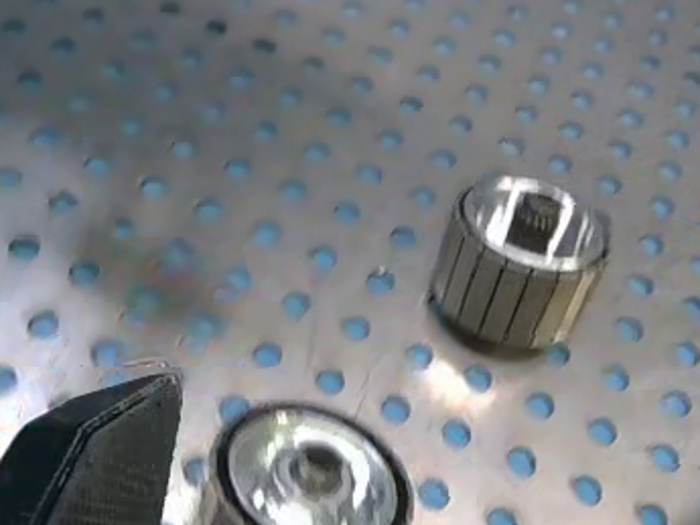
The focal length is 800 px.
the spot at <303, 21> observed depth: 9.6 in
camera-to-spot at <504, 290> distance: 6.7 in
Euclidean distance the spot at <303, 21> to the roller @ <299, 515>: 6.3 in
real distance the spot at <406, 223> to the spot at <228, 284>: 1.9 in
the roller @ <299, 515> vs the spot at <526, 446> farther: The spot at <526, 446>
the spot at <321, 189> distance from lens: 8.1 in
